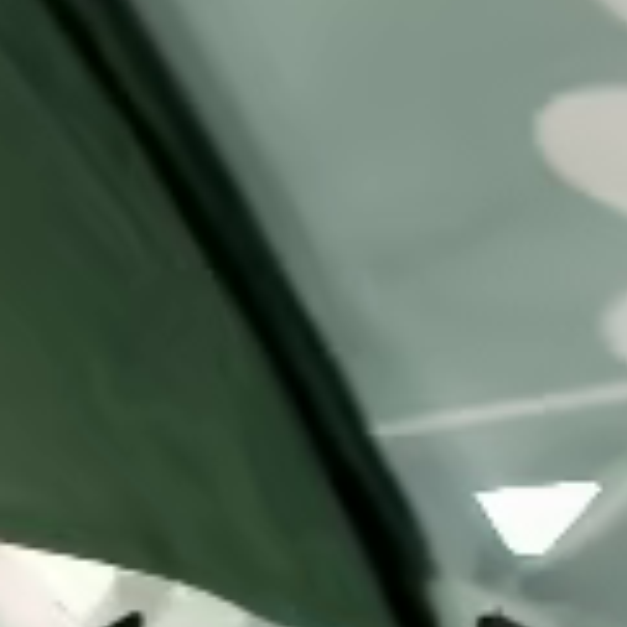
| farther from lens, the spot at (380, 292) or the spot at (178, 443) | The spot at (178, 443). |
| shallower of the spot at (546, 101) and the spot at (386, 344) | The spot at (546, 101). |
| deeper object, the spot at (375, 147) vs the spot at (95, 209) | The spot at (95, 209). |
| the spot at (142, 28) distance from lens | 142 millimeters. |
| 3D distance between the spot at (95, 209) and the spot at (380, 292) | 55 millimeters. |
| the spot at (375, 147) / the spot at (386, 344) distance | 28 millimeters. |
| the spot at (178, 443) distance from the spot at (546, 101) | 108 millimeters. |
